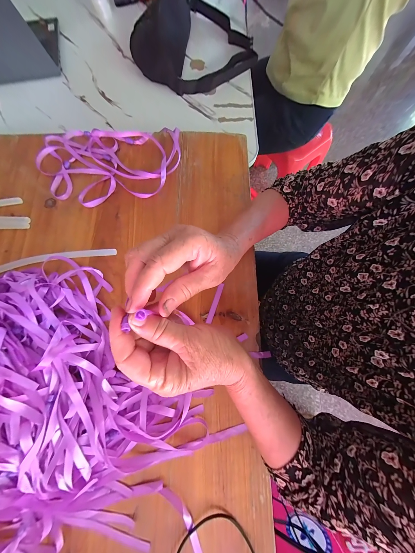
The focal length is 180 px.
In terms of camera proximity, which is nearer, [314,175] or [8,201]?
[314,175]

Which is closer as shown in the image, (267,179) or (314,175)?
(314,175)

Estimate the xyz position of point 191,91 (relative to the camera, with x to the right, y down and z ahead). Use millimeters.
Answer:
(-42, -501, 477)

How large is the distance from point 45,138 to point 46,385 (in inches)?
18.67

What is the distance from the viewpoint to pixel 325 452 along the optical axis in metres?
0.205

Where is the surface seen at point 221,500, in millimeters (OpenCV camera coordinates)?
(20, 315, 249)

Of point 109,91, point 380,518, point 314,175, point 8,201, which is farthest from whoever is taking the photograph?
point 109,91

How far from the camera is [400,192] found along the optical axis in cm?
19.4

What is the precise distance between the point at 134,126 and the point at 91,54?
0.937 ft

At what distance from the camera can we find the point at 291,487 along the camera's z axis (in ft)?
0.625

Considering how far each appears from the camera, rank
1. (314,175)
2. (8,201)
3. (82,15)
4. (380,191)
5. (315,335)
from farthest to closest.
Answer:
(82,15), (8,201), (315,335), (314,175), (380,191)

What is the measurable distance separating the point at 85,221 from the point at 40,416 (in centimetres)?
31.2

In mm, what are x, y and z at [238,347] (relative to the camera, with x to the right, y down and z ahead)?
(30, 68, 171)

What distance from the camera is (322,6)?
43.1 centimetres

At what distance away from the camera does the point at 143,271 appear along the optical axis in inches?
5.48

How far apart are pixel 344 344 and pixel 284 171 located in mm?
878

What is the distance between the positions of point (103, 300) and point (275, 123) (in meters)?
0.794

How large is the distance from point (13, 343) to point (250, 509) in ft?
1.304

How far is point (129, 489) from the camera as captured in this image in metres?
0.247

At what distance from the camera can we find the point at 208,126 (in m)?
0.476

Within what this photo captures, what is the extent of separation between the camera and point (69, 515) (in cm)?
23.6

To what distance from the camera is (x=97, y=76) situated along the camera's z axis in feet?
1.605

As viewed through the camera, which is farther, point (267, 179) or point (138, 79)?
point (267, 179)
